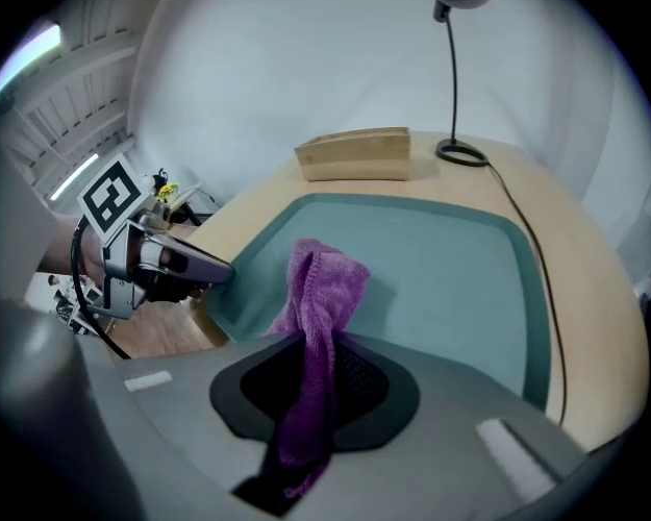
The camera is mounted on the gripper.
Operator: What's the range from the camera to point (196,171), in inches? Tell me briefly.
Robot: Estimated at 54.5 inches.
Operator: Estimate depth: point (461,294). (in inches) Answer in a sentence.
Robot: The depth is 4.4 inches.
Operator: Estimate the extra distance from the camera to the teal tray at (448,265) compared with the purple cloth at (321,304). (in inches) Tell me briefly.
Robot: Close to 1.1 inches.
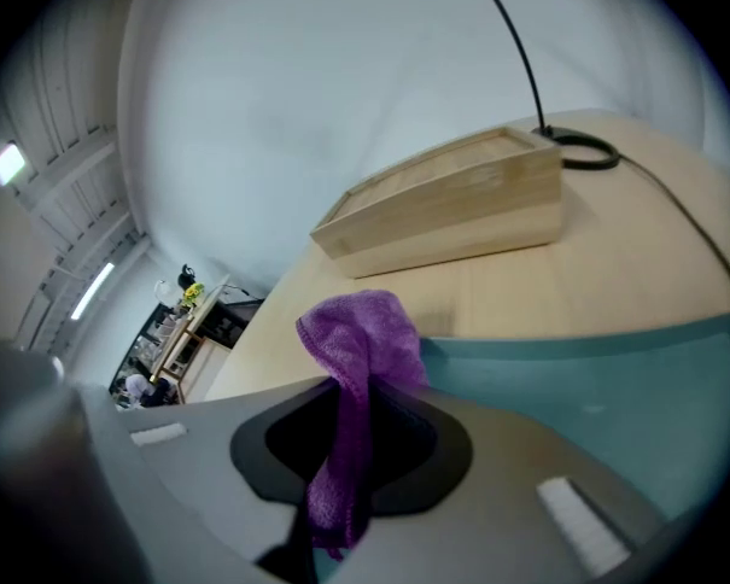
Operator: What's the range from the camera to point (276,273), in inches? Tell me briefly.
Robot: Estimated at 55.0 inches.
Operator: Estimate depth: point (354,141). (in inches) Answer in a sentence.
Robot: The depth is 21.2 inches.
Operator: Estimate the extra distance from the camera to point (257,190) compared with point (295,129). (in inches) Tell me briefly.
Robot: Close to 10.6 inches.
